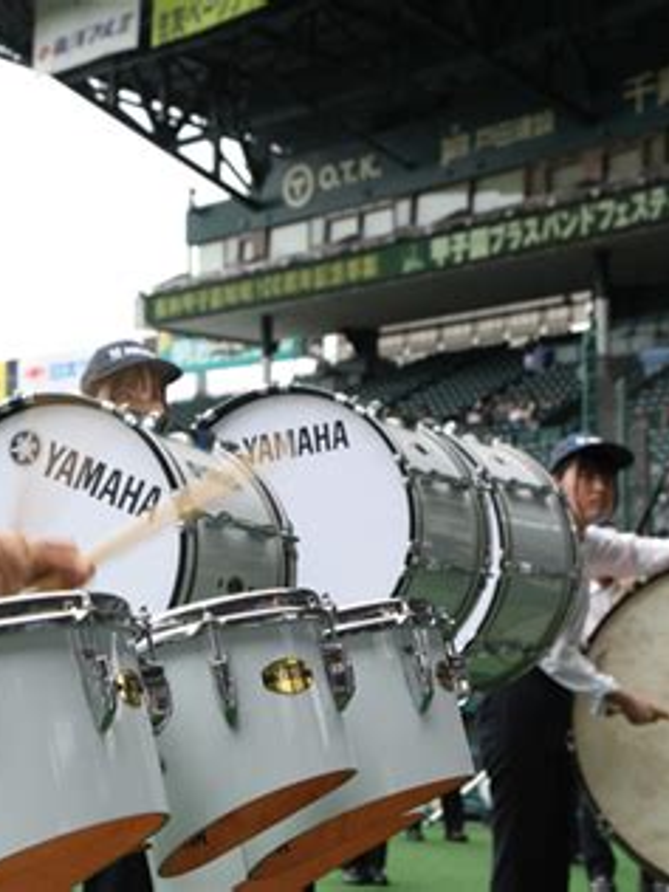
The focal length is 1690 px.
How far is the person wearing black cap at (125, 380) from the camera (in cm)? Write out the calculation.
Opposite edges: (82, 372), (167, 407)
Real size ≈ 28.9 cm
Size in pixels = √((167 - 82)² + (407 - 372)²) = 92 px
Distance from the camera = focal length × real size / size in pixels = 1690 × 28.9 / 92 = 530.9 cm
